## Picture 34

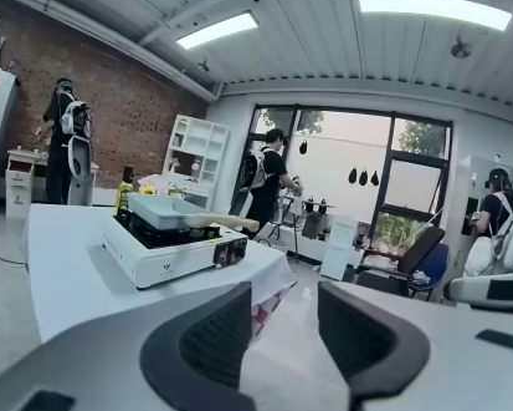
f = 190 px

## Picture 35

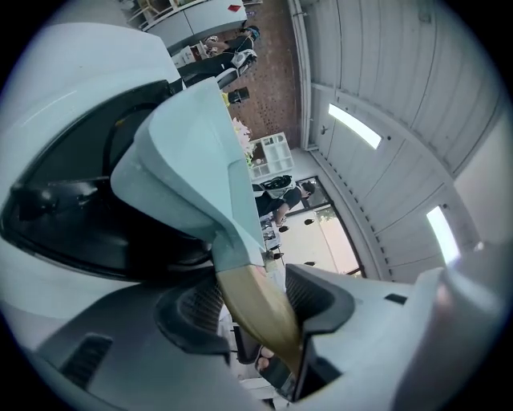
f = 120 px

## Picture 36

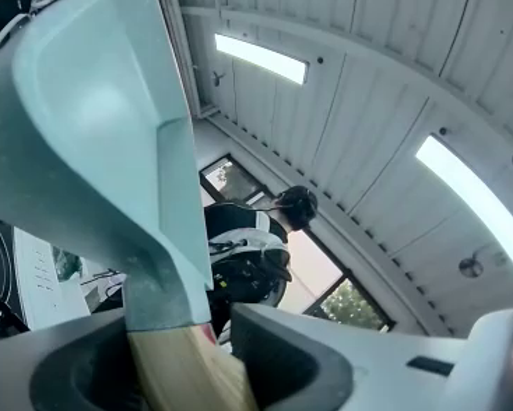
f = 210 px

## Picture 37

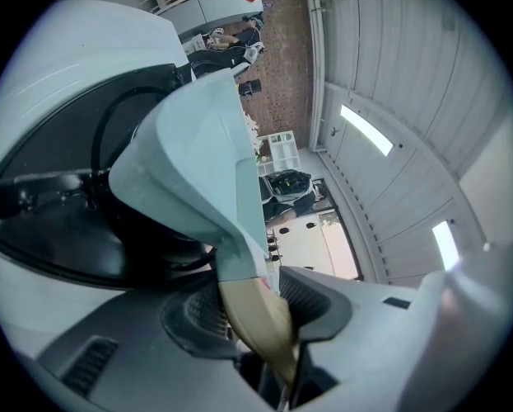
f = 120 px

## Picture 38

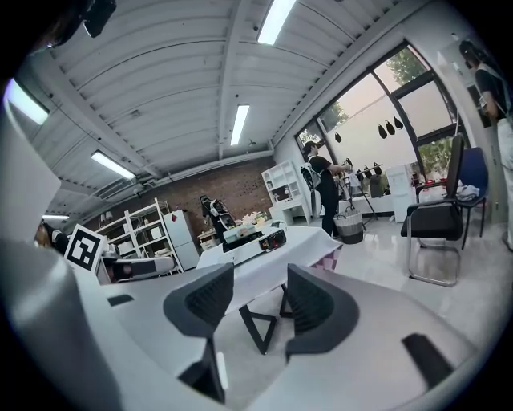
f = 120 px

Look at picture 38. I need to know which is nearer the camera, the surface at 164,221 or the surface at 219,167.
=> surface at 164,221
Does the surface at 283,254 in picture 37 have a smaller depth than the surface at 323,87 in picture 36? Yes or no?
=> no
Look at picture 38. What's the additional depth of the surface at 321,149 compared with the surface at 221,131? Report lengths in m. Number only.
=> 0.37
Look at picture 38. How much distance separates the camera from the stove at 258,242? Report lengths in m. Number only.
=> 0.55
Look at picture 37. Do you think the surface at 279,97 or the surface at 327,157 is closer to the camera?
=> surface at 279,97
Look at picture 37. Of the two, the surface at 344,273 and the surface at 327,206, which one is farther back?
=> surface at 327,206
